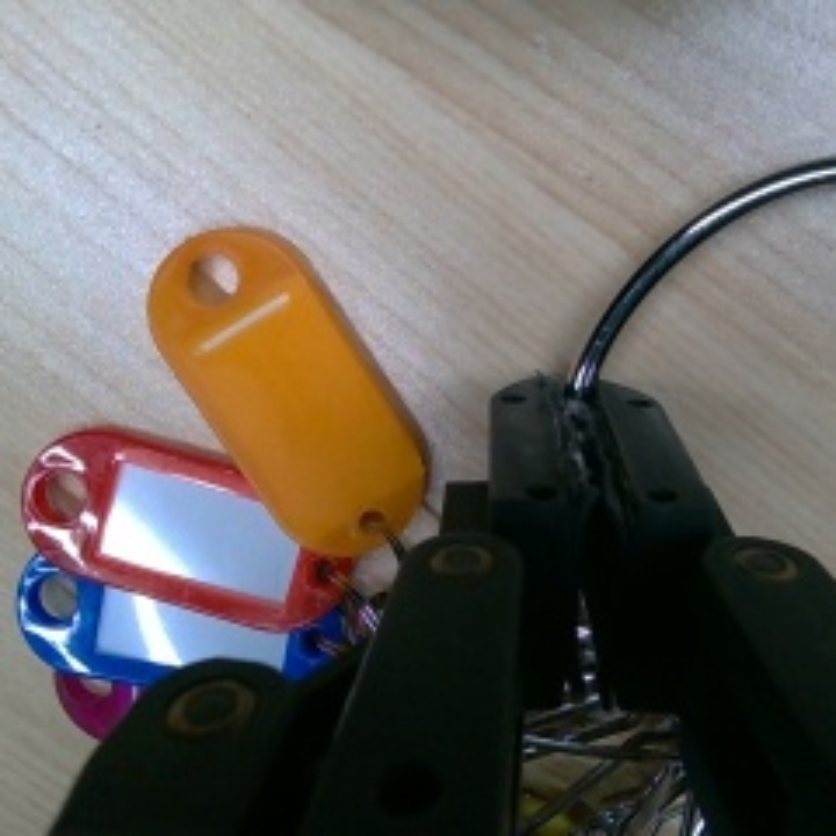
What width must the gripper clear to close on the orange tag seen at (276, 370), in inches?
0.9 inches.
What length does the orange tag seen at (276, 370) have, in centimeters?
4.5 centimeters.
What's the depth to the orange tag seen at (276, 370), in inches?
3.9 inches.
